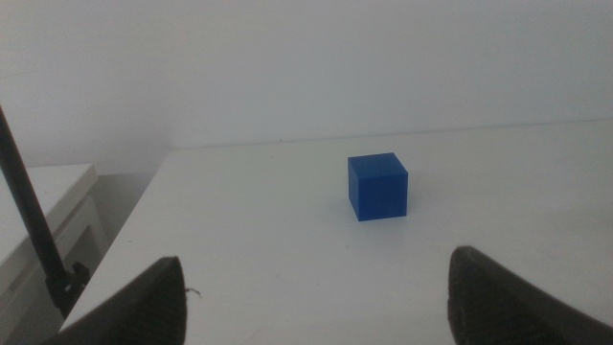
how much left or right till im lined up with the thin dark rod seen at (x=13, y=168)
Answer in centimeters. 28.1 cm left
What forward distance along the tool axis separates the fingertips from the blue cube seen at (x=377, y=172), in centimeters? 29.7 cm
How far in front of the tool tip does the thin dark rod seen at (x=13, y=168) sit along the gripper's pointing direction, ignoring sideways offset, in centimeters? 28.9 cm
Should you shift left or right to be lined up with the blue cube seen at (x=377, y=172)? right
